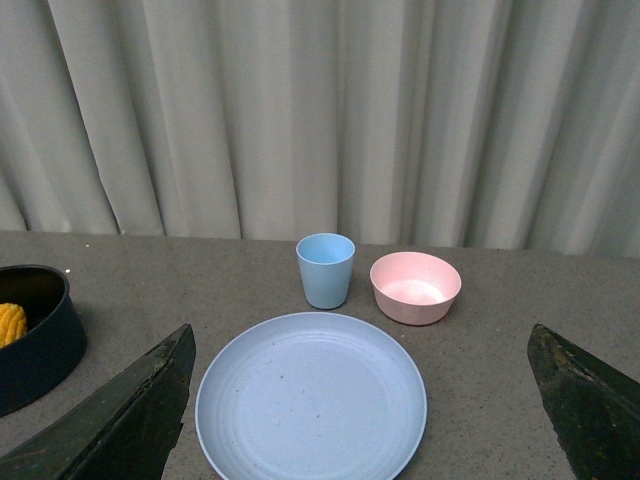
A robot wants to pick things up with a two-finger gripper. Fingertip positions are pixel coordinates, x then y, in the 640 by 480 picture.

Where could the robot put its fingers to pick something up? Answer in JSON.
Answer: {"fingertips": [[291, 276], [358, 280]]}

